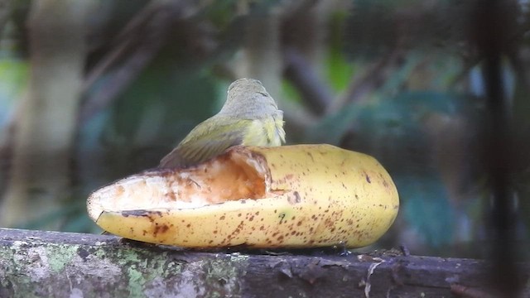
The width of the banana at 253,201 is 45 millimetres.
The Euclidean distance from the yellow-green bird at 232,126 to the banana at 253,201 measures 142 millimetres.
Taking its longest dimension, the banana at 253,201 measures about 141 millimetres.
The z-distance from the camera to the banana at 253,201 is 397 millimetres.
